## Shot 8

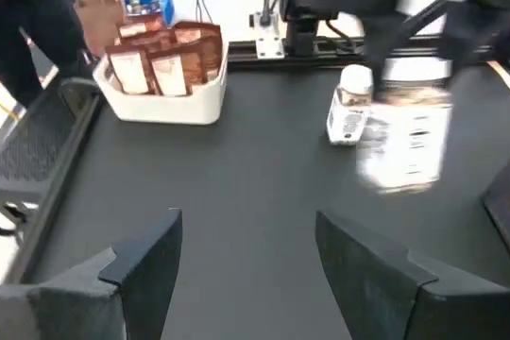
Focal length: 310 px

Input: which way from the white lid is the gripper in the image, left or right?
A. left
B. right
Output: A
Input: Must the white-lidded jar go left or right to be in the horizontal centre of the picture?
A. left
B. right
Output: A
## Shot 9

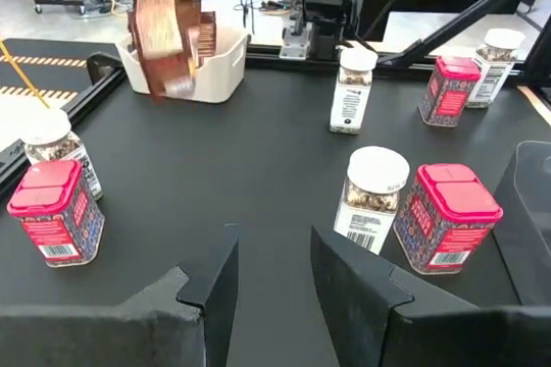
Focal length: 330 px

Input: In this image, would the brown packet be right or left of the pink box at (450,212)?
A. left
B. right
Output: A
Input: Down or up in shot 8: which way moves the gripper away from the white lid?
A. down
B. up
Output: A
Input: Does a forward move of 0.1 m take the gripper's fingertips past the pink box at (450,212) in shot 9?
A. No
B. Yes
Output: A
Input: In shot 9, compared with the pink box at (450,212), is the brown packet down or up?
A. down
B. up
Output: B
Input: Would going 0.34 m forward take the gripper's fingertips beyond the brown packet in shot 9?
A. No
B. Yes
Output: B
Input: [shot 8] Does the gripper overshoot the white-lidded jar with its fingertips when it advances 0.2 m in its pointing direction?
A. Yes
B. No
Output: B
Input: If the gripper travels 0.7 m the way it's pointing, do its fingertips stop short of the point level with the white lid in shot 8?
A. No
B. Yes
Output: A
